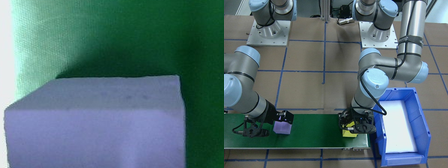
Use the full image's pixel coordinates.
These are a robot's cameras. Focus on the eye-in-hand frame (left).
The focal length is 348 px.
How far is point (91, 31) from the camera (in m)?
0.161
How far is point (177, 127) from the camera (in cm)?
10.9
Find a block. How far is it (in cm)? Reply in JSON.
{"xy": [98, 158], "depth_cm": 11.4}
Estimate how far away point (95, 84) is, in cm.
15.1
